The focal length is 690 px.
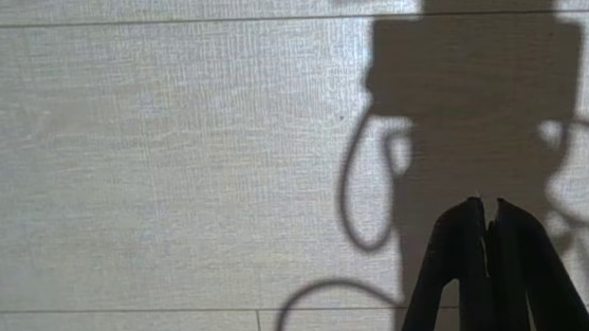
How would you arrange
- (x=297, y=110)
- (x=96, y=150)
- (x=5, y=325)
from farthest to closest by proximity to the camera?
(x=5, y=325)
(x=96, y=150)
(x=297, y=110)

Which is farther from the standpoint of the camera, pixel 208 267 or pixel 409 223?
pixel 208 267

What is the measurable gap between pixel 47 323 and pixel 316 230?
214 millimetres

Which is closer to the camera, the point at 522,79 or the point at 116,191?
the point at 522,79

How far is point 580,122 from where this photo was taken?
41.7 cm

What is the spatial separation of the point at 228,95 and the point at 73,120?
4.12 inches

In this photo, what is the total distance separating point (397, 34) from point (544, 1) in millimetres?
91

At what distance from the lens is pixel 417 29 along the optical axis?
42.7 cm

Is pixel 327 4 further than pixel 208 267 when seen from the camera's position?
No

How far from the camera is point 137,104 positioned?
47.4 centimetres

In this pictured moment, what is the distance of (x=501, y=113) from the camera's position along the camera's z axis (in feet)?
1.399

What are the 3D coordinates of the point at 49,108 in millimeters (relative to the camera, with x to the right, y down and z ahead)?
(-154, -34, 487)

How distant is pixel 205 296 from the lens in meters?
0.497

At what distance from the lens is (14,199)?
509 millimetres

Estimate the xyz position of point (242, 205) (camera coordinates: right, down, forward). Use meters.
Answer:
(-0.033, 0.028, 0.474)

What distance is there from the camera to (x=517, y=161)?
0.430m

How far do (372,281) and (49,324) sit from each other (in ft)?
0.786

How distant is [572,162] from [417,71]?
0.379 ft

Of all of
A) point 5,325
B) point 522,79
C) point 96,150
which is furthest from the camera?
point 5,325

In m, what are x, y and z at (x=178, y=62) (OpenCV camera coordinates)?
(-0.069, -0.062, 0.462)

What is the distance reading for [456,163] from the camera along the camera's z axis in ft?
1.440

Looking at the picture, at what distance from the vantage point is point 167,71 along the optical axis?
0.464m

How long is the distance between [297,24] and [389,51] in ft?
0.191
